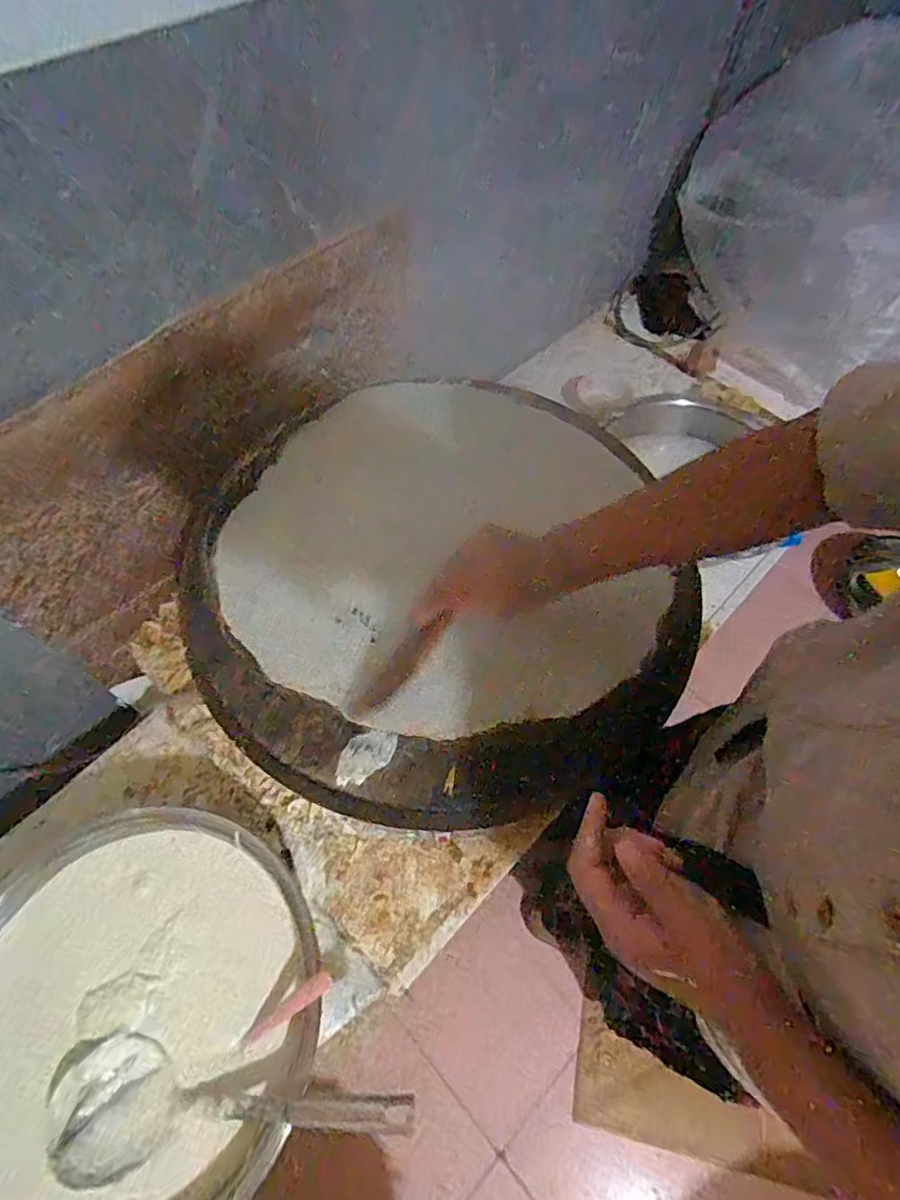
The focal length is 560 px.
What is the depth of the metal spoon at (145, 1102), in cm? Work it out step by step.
Opposite edges: (47, 1157), (413, 1095)
Actual span across the line of sight ~ 36.2 cm
Apparent span = sqrt((413 - 47)**2 + (1157 - 1095)**2) = 371 px
Depth = focal length * actual span / apparent span = 560 * 36.2 / 371 = 54.6 cm
